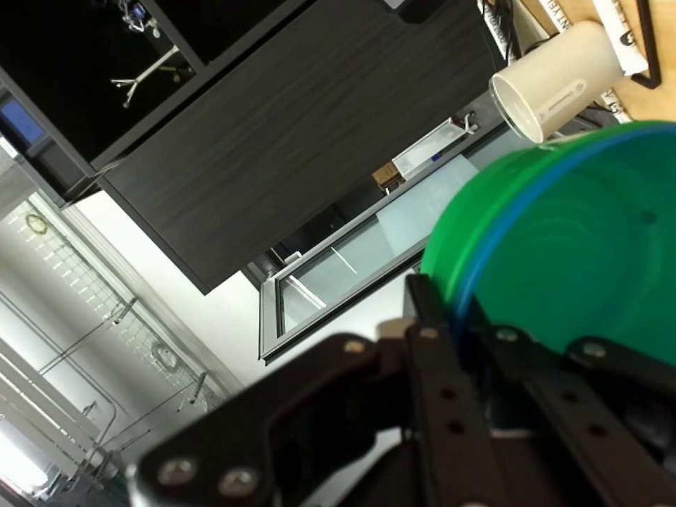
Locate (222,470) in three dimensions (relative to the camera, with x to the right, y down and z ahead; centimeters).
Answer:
(-1.9, 3.5, 8.3)

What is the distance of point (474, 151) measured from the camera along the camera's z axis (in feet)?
10.735

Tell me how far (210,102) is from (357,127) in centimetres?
29.6

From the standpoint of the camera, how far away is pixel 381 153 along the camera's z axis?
106.9 centimetres

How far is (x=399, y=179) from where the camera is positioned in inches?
146.65

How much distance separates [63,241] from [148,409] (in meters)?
1.543

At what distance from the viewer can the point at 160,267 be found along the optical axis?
395.9cm

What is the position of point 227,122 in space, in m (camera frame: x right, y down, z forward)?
(-0.223, -0.264, 1.045)

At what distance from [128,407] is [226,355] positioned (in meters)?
0.904

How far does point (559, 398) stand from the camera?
0.094 metres

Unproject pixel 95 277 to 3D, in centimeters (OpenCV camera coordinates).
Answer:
(-180.8, 18.1, 388.6)

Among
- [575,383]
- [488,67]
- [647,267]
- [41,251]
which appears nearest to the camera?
[575,383]

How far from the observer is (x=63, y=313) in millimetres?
3934

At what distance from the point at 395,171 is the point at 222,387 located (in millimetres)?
2295

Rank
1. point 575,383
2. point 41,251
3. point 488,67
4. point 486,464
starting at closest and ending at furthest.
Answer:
1. point 486,464
2. point 575,383
3. point 488,67
4. point 41,251

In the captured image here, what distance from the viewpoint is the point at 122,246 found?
12.711ft

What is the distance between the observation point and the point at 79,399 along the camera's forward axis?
4.152 m

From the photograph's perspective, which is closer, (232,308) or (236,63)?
(236,63)

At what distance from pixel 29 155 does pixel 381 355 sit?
1293 mm

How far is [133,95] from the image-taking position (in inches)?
44.92

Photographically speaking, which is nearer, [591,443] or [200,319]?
[591,443]

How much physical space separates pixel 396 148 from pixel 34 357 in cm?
394.0

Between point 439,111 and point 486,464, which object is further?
point 439,111
